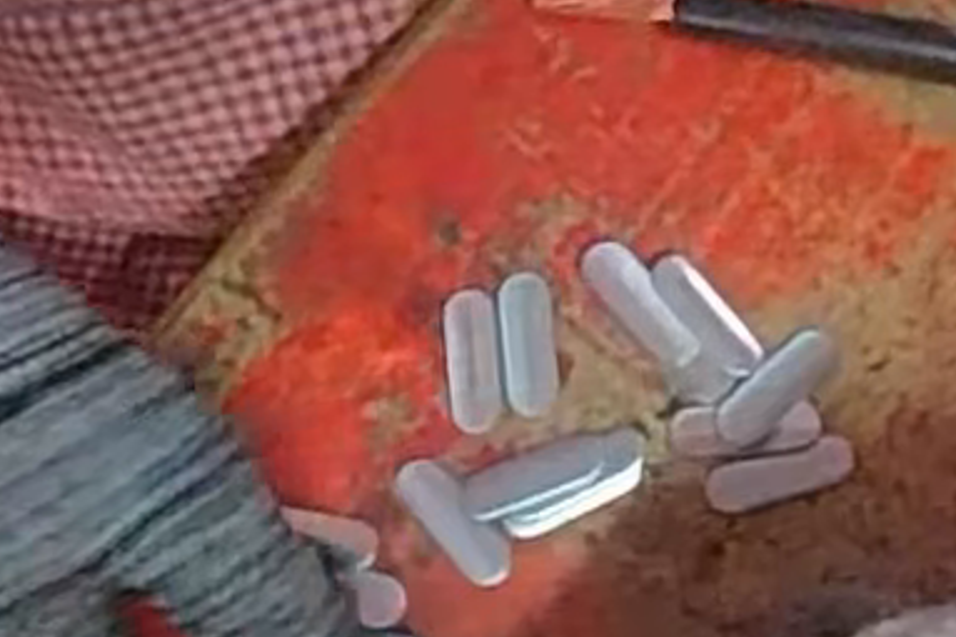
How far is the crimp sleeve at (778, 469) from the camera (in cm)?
26.7
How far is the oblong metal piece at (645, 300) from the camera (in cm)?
27.4
